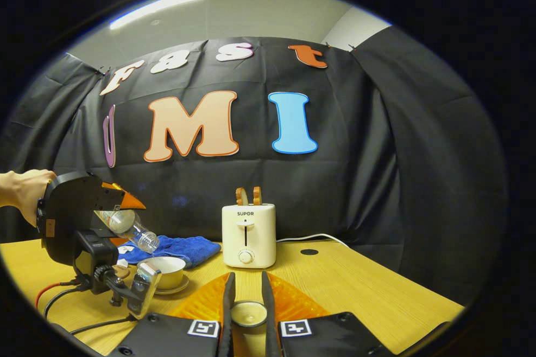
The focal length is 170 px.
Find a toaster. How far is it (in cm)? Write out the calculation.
Position in the image: (248, 236)
Edges: (221, 234), (276, 234)
Apparent span = 276 - 221 = 55 px
Real span: about 12.7 cm
Distance from the camera = focal length * real span / apparent span = 170 * 12.7 / 55 = 39.3 cm
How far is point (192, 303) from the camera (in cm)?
8.6
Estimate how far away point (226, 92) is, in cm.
57.1
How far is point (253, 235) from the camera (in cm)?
37.5
